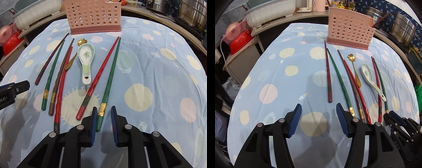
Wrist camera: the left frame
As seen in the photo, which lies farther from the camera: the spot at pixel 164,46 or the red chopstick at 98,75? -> The spot at pixel 164,46
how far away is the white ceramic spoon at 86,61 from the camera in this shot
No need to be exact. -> 0.18 m
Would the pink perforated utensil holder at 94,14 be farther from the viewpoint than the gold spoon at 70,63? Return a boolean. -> True
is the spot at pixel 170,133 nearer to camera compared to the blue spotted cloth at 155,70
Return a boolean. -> True
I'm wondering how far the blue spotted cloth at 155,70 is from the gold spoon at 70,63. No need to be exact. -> 0.18 m
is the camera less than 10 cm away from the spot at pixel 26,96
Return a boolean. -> False
